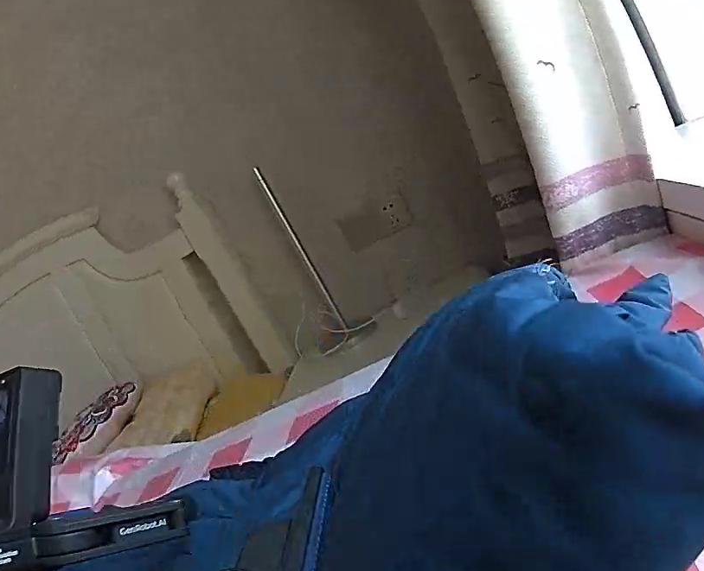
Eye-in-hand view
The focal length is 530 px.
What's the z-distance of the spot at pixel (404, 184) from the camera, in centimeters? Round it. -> Roughly 123 centimeters.
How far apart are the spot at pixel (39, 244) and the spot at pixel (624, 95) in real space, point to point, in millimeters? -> About 1413 millimeters.
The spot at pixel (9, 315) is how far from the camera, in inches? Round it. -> 54 inches, roughly.
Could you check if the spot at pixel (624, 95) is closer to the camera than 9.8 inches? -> no
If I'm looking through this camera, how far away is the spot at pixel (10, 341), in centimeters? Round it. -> It's 138 centimeters away.
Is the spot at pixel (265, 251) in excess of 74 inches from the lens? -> no
